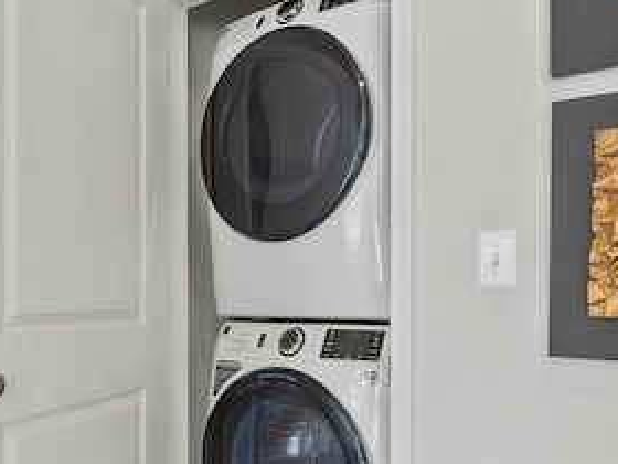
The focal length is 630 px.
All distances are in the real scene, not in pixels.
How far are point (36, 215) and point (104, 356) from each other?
388 millimetres

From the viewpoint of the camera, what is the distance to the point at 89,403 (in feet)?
4.73

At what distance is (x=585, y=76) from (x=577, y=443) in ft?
2.21

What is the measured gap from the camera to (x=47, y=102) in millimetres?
1379

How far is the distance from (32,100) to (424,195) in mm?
834

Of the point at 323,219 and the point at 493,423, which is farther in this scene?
the point at 323,219

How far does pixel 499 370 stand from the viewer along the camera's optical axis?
3.99 feet

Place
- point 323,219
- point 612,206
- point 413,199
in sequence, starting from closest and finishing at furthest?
point 612,206 → point 413,199 → point 323,219

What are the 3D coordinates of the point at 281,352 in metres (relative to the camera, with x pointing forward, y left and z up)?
(1.69, 0.07, -0.33)

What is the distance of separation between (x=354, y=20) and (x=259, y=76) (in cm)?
32

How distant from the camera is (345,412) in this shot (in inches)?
59.8

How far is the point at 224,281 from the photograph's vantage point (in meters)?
1.87

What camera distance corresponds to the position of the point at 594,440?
3.58ft

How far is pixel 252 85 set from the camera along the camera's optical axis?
6.04 ft

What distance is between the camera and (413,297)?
135cm

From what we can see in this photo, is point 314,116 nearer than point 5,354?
No

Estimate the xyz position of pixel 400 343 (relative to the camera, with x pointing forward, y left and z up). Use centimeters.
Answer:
(135, -20, -25)

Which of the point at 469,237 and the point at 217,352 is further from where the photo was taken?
the point at 217,352

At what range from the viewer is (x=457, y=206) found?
1.30 m

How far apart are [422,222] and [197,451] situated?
1146 millimetres

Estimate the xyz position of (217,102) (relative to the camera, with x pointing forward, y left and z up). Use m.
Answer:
(1.91, 0.27, 0.37)

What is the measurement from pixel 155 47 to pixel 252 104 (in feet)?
0.99

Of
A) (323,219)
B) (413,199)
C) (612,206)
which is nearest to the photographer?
(612,206)
